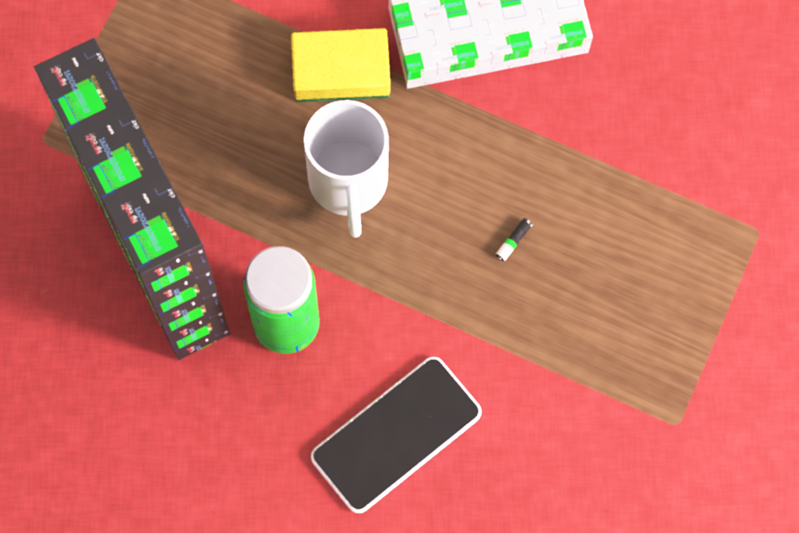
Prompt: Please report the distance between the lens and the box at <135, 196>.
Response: ~140 cm

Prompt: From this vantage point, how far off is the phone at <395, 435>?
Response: ~163 cm

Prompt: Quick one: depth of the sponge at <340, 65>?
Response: ~170 cm

